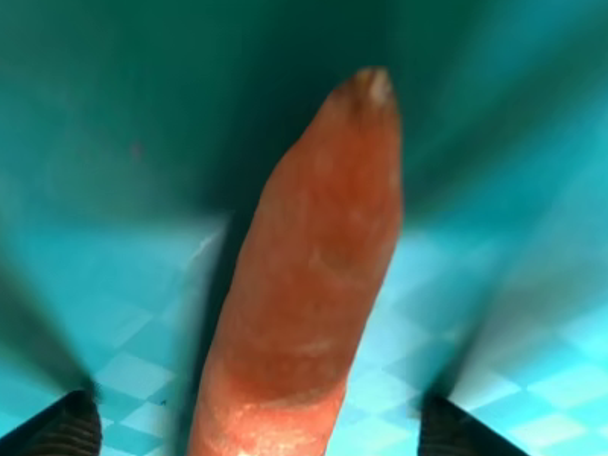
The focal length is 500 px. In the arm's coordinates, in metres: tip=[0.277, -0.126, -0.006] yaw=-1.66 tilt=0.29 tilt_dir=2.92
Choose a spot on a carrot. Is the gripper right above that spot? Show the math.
Carrot: at (318, 247)
Spot straight below the gripper: (257, 404)
Gap right in the picture: about 0.007 m
Gap up in the picture: about 0.059 m
Picture right, in the arm's axes = (cos(yaw), sin(yaw)) = (cos(-1.66), sin(-1.66)) = (-0.089, -0.996)
Picture up, in the arm's axes = (-sin(yaw), cos(yaw)) = (0.996, -0.089)
Move = gap right * picture right + gap up * picture up = 0.007 * (-0.089, -0.996) + 0.059 * (0.996, -0.089) = (0.058, -0.012) m
Goal = tip + move = (0.277, -0.126) + (0.058, -0.012) = (0.335, -0.138) m
Length of the move = sqrt(0.058^2 + (-0.012)^2) = 0.059 m
Lined up (within 0.02 m)? 0.059 >= 0.02, so no
